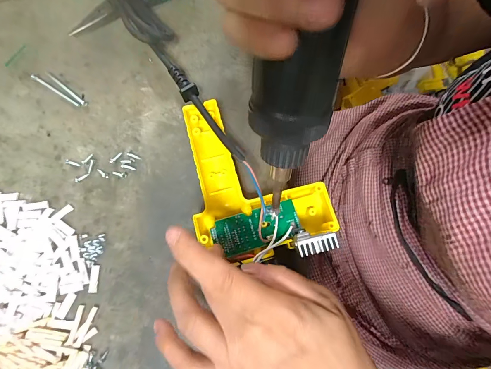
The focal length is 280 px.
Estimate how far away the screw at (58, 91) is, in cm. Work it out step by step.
Opposite edges: (31, 75), (81, 106)
Actual size ~ 6.2 cm
Size in the image = sqrt((81 - 31)**2 + (106 - 75)**2) = 59 px
Distance from the camera = focal length * actual size / size in the image = 280 * 6.2 / 59 = 29.4 cm
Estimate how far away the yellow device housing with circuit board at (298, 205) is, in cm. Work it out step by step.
Opposite edges: (212, 98), (212, 245)
Actual size ~ 12.9 cm
Size in the image = 245 - 98 = 147 px
Distance from the camera = focal length * actual size / size in the image = 280 * 12.9 / 147 = 24.6 cm
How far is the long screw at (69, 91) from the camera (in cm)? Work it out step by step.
Opposite edges: (49, 72), (86, 105)
Actual size ~ 5.3 cm
Size in the image = sqrt((86 - 49)**2 + (105 - 72)**2) = 50 px
Distance from the camera = focal length * actual size / size in the image = 280 * 5.3 / 50 = 29.7 cm
